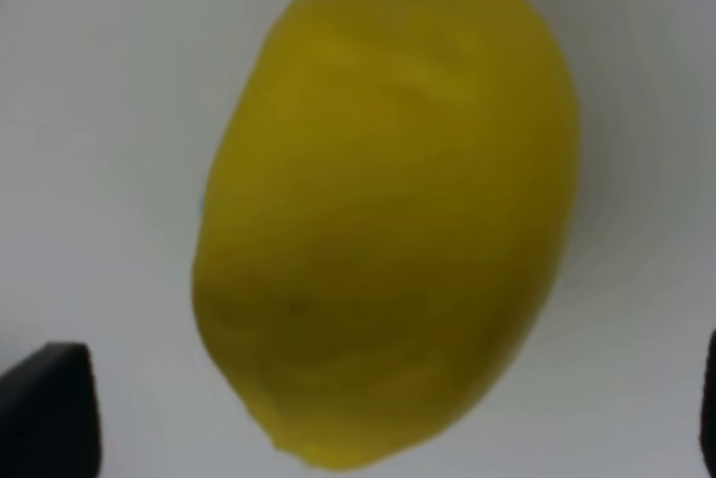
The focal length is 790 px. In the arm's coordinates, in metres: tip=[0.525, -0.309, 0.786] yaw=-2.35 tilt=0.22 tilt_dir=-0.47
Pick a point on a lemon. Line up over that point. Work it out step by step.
Lemon: at (383, 210)
Where the gripper would land: (403, 380)
Gap right in the picture ≈ -0.003 m
Gap up in the picture ≈ 0.027 m
Picture right, in the arm's axes = (cos(yaw), sin(yaw)) = (cos(-2.35), sin(-2.35)) = (-0.703, -0.711)
Picture up, in the arm's axes = (-sin(yaw), cos(yaw)) = (0.711, -0.703)
Move = gap right * picture right + gap up * picture up = -0.003 * (-0.703, -0.711) + 0.027 * (0.711, -0.703) = (0.021, -0.017) m
Goal = tip + move = (0.525, -0.309) + (0.021, -0.017) = (0.546, -0.326) m
Length of the move = sqrt(0.021^2 + (-0.017)^2) = 0.027 m
Lined up to begin with (within 0.02 m)? 0.027 >= 0.02, so no
